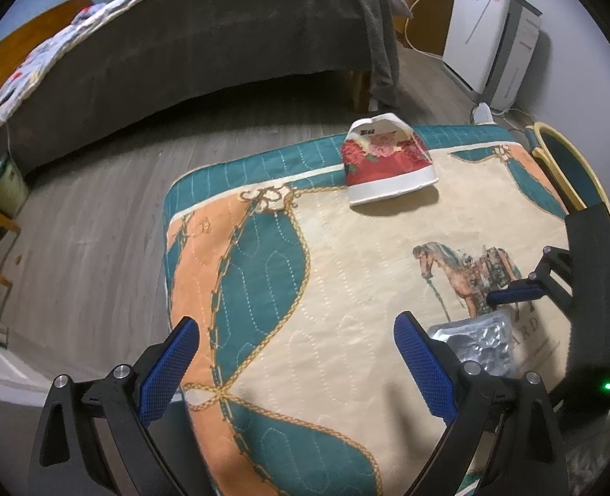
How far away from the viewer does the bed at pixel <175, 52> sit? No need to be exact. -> 0.43m.
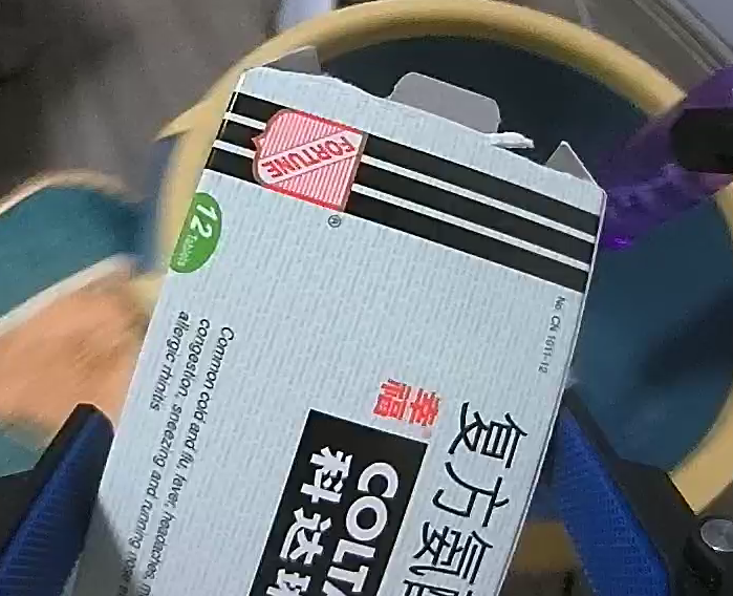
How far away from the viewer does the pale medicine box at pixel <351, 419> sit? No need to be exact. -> 0.10m.
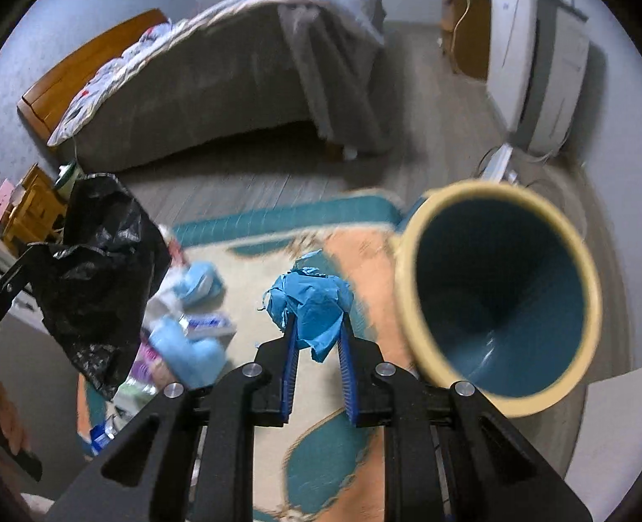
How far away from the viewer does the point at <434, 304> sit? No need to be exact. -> 0.41m.
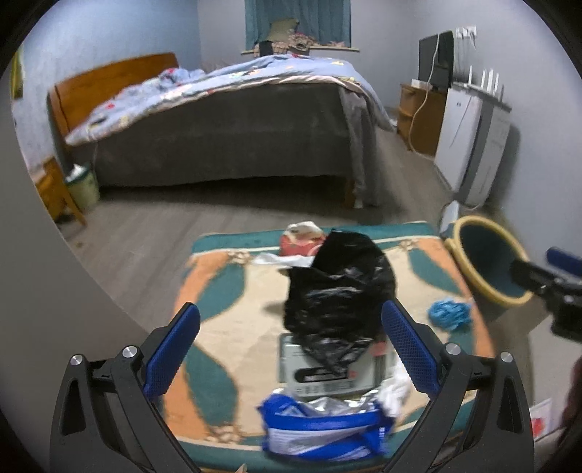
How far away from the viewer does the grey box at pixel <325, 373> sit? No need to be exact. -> 0.22m.
